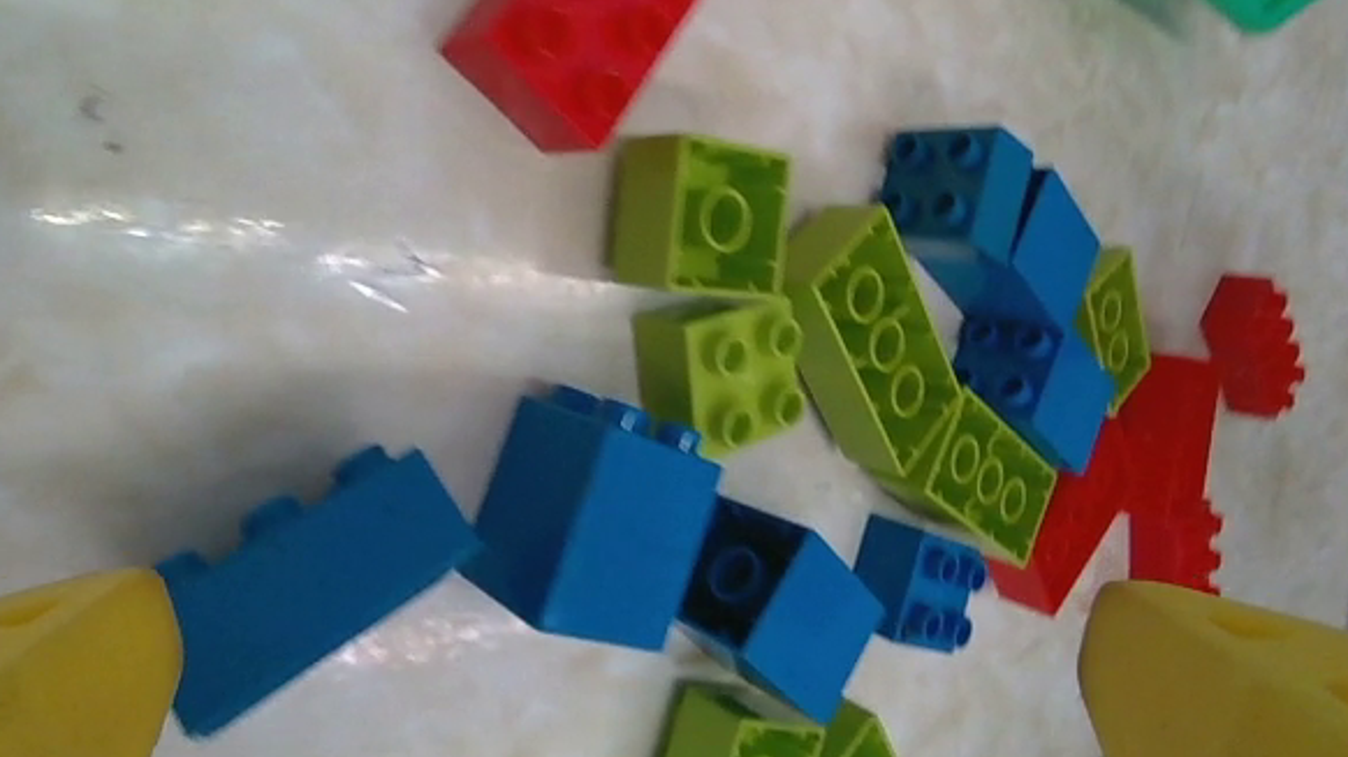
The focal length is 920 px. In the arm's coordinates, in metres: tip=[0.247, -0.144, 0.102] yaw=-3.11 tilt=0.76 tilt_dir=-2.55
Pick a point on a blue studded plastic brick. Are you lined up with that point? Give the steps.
Blue studded plastic brick: at (316, 572)
Going straight down, the gripper lands at: (373, 482)
Error right in the image ≈ -0.010 m
Error up in the image ≈ -0.012 m
Image right, in the arm's axes = (cos(yaw), sin(yaw)) = (cos(-3.11), sin(-3.11)) = (-1.000, -0.032)
Image up, in the arm's axes = (-sin(yaw), cos(yaw)) = (0.032, -1.000)
Move = error right × image right + error up × image up = -0.010 × (-1.000, -0.032) + (-0.012) × (0.032, -1.000) = (0.010, 0.012) m
New position = tip + move = (0.247, -0.144) + (0.010, 0.012) = (0.257, -0.132) m
Length of the move = √(0.010² + 0.012²) = 0.016 m
Lined up (within 0.02 m)? 0.016 < 0.02, so yes
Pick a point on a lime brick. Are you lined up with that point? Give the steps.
Lime brick: at (716, 364)
Going straight down, the gripper lands at: (373, 482)
Error right in the image ≈ 0.076 m
Error up in the image ≈ 0.011 m
Image right, in the arm's axes = (cos(yaw), sin(yaw)) = (cos(-3.11), sin(-3.11)) = (-1.000, -0.032)
Image up, in the arm's axes = (-sin(yaw), cos(yaw)) = (0.032, -1.000)
Move = error right × image right + error up × image up = 0.076 × (-1.000, -0.032) + 0.011 × (0.032, -1.000) = (-0.076, -0.013) m
New position = tip + move = (0.247, -0.144) + (-0.076, -0.013) = (0.171, -0.157) m
Length of the move = √((-0.076)² + (-0.013)²) = 0.077 m
Lined up (within 0.02 m)? 0.077 ≥ 0.02, so no
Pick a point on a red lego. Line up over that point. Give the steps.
Red lego: at (561, 38)
Going straight down, the gripper lands at: (373, 482)
Error right in the image ≈ 0.038 m
Error up in the image ≈ 0.074 m
Image right, in the arm's axes = (cos(yaw), sin(yaw)) = (cos(-3.11), sin(-3.11)) = (-1.000, -0.032)
Image up, in the arm's axes = (-sin(yaw), cos(yaw)) = (0.032, -1.000)
Move = error right × image right + error up × image up = 0.038 × (-1.000, -0.032) + 0.074 × (0.032, -1.000) = (-0.036, -0.075) m
New position = tip + move = (0.247, -0.144) + (-0.036, -0.075) = (0.211, -0.219) m
Length of the move = √((-0.036)² + (-0.075)²) = 0.083 m
Lined up before moving (within 0.02 m)? 0.083 ≥ 0.02, so no
